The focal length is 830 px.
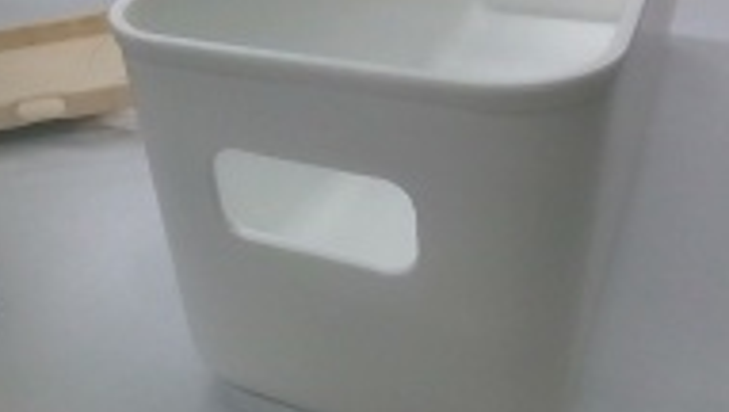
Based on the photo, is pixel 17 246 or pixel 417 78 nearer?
pixel 417 78

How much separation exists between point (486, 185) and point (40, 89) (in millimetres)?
243

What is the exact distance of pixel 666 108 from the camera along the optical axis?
1.052 ft

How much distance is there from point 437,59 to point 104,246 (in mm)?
162

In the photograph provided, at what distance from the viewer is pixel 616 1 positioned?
37.4cm

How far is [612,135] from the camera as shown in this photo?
0.505ft

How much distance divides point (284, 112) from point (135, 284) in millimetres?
117

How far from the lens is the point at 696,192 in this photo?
0.28 meters

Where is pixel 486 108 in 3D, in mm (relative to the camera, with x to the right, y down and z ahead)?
(19, -15, 131)

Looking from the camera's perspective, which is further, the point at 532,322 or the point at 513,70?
the point at 513,70

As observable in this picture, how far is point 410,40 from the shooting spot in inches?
12.59

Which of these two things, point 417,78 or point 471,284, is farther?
point 471,284

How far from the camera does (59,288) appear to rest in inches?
9.47

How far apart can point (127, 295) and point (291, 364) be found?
71 millimetres

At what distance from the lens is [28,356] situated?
21.8 centimetres

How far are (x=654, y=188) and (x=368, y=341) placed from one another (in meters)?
0.15

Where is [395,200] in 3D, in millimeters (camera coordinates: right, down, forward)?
(9, -2, 273)

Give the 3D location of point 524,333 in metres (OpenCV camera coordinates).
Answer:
(0.029, 0.023, 0.160)

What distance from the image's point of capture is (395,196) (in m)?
0.27

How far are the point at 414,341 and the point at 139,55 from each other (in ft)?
0.25

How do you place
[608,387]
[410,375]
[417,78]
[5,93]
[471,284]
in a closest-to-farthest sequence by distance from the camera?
1. [417,78]
2. [471,284]
3. [410,375]
4. [608,387]
5. [5,93]

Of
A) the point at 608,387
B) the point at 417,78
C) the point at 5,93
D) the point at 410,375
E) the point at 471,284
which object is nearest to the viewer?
the point at 417,78

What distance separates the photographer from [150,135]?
163 mm
